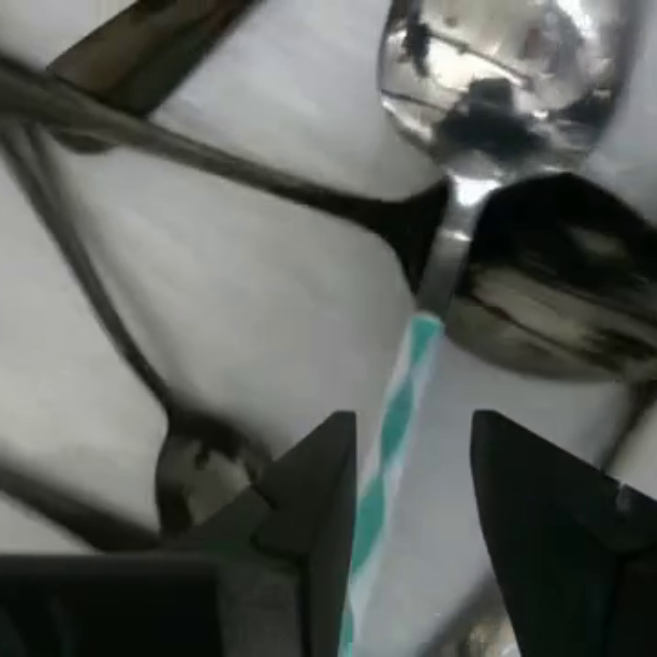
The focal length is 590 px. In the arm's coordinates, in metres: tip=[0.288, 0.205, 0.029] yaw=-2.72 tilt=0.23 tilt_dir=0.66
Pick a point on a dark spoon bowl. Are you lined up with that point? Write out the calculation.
Dark spoon bowl: at (570, 300)
Where the gripper would land: (423, 384)
Gap right in the picture ≈ 0.025 m
Gap up in the picture ≈ 0.025 m
Picture right, in the arm's axes = (cos(yaw), sin(yaw)) = (cos(-2.72), sin(-2.72)) = (-0.912, -0.409)
Picture up, in the arm's axes = (-sin(yaw), cos(yaw)) = (0.409, -0.912)
Move = gap right * picture right + gap up * picture up = 0.025 * (-0.912, -0.409) + 0.025 * (0.409, -0.912) = (-0.013, -0.033) m
Goal = tip + move = (0.288, 0.205) + (-0.013, -0.033) = (0.275, 0.172) m
Length of the move = sqrt((-0.013)^2 + (-0.033)^2) = 0.035 m
Lined up (within 0.02 m)? 0.035 >= 0.02, so no
